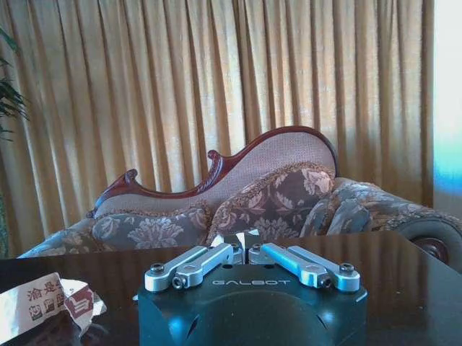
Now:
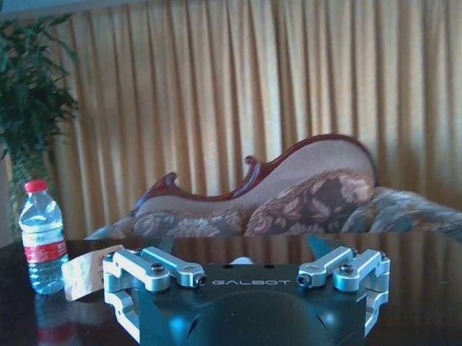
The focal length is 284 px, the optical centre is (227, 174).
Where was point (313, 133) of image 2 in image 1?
[276, 125]
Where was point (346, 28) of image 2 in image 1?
[305, 18]
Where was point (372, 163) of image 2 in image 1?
[332, 155]
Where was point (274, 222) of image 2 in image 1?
[238, 218]
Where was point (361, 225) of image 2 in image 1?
[322, 220]
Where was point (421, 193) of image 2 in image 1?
[378, 182]
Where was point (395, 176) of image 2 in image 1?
[353, 165]
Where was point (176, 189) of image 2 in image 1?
[137, 186]
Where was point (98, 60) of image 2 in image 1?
[44, 47]
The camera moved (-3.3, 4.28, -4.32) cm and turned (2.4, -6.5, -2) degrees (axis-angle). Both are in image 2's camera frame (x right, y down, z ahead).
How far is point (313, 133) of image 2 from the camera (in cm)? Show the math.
Same point in image 1: (276, 125)
Lens distortion: small
Corrected for the turn = (276, 125) rotated by (-2.4, 6.5, 2) degrees = (311, 138)
Shift in y = 138 − 133 = 5 px, too small to triangulate
Depth ≈ 238.7 cm
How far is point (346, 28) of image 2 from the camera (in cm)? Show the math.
Same point in image 1: (305, 18)
Lens distortion: small
Corrected for the turn = (305, 18) rotated by (-2.4, 6.5, 2) degrees = (344, 31)
Shift in y = 31 − 28 = 3 px, too small to triangulate
Depth ≈ 227.1 cm
